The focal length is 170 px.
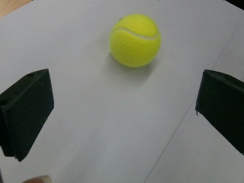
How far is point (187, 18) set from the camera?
31.4cm

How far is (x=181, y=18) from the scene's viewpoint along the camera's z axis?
0.311m

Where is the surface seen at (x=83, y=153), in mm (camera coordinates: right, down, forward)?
(-42, 68, 179)

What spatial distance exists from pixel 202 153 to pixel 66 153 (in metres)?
0.160

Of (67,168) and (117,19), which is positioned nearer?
(67,168)

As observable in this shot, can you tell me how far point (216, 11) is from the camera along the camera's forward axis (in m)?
0.339

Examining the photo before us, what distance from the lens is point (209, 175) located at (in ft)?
0.638

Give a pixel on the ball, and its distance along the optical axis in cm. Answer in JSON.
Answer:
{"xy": [134, 39], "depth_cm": 19.0}

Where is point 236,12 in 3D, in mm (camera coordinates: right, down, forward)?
(233, -162, 348)

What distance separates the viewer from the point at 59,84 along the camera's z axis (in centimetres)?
21.1

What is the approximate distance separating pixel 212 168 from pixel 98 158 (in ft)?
0.444

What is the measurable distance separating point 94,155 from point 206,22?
309 millimetres

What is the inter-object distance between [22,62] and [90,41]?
0.100m

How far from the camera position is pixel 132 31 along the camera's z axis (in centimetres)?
19.0

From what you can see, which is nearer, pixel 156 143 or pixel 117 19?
pixel 156 143

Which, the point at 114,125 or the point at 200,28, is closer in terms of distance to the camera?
the point at 114,125

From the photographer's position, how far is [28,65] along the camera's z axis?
216 millimetres

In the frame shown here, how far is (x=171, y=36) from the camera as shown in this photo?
286 mm
